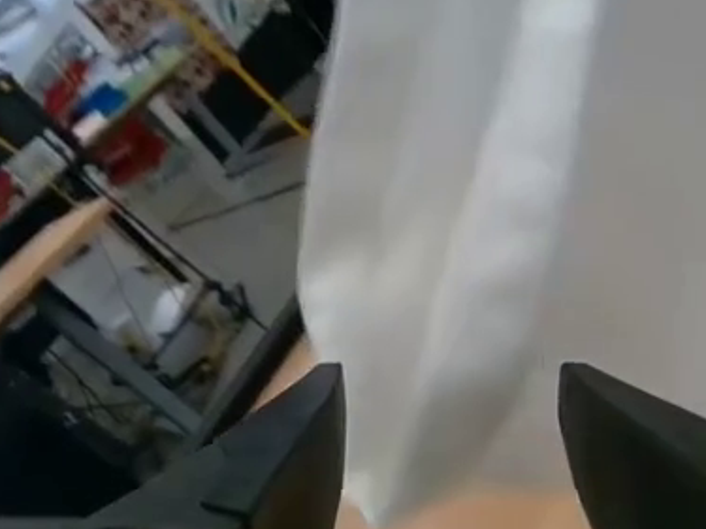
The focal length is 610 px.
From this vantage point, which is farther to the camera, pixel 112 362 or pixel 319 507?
pixel 112 362

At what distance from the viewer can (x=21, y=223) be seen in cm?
271.5

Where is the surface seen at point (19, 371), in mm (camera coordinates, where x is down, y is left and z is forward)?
(419, 1286, 2435)

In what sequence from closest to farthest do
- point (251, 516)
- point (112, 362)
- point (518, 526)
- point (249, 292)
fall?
point (251, 516), point (518, 526), point (112, 362), point (249, 292)

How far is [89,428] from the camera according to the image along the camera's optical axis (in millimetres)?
2366

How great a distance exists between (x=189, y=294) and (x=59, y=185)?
0.758 metres

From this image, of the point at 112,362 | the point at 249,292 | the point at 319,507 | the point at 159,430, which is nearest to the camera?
the point at 319,507

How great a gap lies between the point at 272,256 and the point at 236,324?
0.476 metres

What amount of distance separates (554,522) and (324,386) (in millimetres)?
185

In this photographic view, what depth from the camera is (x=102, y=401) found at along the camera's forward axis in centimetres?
260.8

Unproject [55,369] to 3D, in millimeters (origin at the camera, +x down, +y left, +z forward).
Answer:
(433, 1206, 2553)

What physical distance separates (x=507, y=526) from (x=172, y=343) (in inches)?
112.48

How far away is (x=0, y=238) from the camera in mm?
2655

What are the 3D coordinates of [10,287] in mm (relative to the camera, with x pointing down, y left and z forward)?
(63, 921, 1708)

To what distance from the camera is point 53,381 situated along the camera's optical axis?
253.8 centimetres

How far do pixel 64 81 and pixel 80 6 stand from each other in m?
0.421

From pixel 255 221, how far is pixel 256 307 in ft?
3.825

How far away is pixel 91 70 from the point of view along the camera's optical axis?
3.627 meters

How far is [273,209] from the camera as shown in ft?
12.672

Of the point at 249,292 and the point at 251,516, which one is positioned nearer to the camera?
the point at 251,516

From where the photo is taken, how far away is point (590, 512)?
0.296 feet

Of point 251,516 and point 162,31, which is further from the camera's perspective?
point 162,31

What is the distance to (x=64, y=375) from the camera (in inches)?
100.85
